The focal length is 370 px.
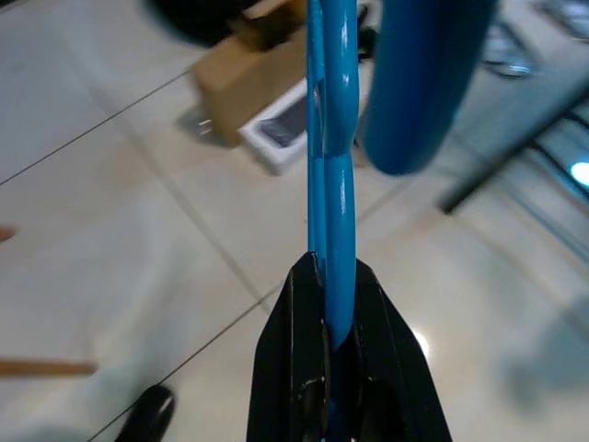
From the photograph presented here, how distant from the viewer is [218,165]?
849mm

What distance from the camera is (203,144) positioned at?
87.1cm

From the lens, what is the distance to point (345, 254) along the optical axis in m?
0.069

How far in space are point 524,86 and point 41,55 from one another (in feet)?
4.016

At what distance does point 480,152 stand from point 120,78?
894mm

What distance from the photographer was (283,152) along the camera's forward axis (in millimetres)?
851

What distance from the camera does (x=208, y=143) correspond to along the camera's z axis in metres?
0.872

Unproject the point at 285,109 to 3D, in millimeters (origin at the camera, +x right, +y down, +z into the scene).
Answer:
(-20, -246, 862)

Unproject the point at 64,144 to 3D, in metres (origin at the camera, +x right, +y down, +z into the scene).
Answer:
(-0.536, -0.167, 0.869)

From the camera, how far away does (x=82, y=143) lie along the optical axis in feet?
2.860

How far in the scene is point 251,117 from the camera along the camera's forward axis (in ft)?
2.833

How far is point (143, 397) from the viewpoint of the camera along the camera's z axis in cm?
65.8

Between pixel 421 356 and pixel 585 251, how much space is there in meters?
0.945

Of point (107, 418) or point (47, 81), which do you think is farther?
point (47, 81)

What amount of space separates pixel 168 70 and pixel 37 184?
0.410m

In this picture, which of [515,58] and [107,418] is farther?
[515,58]

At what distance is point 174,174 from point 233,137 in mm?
157

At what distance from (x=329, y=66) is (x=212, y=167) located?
0.809m

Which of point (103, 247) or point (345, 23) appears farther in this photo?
point (103, 247)

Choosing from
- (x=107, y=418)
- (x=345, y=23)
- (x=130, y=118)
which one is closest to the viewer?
(x=345, y=23)

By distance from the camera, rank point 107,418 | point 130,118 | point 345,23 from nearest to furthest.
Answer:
1. point 345,23
2. point 107,418
3. point 130,118

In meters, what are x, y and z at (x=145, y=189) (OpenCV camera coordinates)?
(-0.335, -0.060, 0.842)

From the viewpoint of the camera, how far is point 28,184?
844 mm
